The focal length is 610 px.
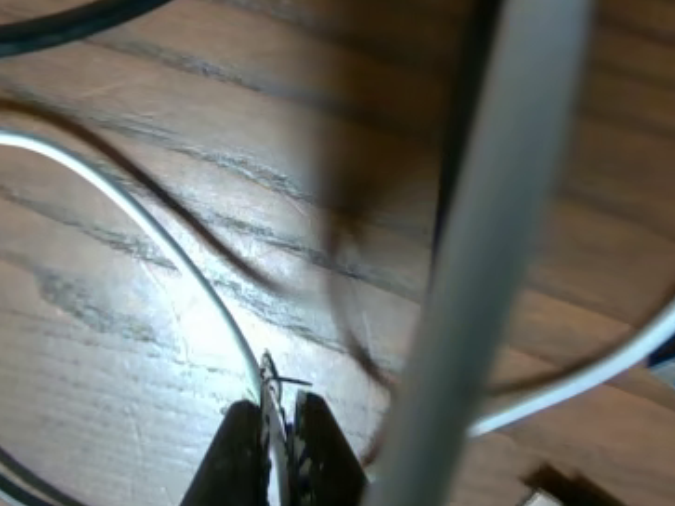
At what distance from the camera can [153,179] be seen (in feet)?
0.378

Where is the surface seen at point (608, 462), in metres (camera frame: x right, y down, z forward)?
(0.058, 0.045, 0.139)

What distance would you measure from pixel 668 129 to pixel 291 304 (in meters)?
0.075

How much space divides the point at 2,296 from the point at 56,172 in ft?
0.116

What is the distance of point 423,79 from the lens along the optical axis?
105mm

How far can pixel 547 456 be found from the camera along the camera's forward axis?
0.139m

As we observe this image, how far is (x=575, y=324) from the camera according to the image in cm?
12.5

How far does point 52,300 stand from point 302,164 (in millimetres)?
65

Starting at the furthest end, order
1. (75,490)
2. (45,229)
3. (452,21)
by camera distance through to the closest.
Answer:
(75,490)
(45,229)
(452,21)

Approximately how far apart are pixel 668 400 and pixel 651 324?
19mm

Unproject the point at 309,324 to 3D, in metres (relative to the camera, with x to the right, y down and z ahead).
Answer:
(-0.006, 0.015, 0.128)

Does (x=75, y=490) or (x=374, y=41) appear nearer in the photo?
(x=374, y=41)

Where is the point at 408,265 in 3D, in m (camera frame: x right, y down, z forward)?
(0.013, 0.002, 0.121)

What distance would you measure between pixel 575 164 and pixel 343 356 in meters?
0.059

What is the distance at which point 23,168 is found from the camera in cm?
11.5

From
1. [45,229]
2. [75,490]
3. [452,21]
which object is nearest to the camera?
[452,21]

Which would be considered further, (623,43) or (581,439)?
(581,439)

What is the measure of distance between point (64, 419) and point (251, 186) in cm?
8.0

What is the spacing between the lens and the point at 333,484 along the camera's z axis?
0.231 ft

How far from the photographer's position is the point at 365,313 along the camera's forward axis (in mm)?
126

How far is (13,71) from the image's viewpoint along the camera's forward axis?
107 millimetres

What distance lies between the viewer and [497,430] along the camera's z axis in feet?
0.450

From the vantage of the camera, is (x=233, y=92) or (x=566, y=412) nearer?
(x=233, y=92)
